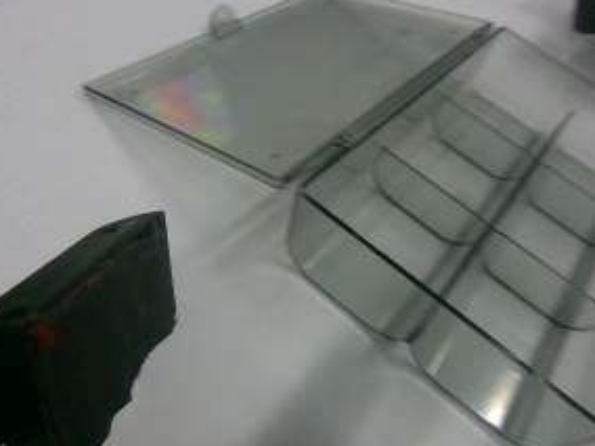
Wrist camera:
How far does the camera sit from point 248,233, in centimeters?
about 19.4 centimetres
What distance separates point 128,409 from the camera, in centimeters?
about 15.1 centimetres
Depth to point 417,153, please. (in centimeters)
about 23.7 centimetres
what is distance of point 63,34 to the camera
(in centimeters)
about 24.8 centimetres
